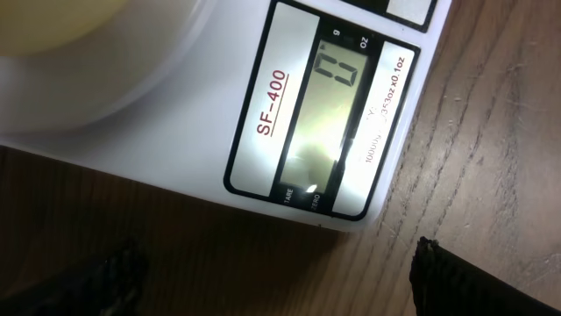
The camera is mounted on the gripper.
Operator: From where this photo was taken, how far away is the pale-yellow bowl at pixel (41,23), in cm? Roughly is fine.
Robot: That's 8 centimetres.
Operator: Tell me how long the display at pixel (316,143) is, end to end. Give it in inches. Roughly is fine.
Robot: Somewhere around 2 inches.
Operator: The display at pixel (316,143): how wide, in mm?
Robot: It's about 18 millimetres across.
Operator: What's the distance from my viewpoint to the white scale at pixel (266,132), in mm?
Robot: 100 millimetres, roughly.
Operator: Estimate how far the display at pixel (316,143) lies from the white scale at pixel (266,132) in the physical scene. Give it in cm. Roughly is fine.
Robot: Roughly 2 centimetres in a straight line.
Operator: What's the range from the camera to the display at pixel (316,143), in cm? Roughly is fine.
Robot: That's 10 centimetres.
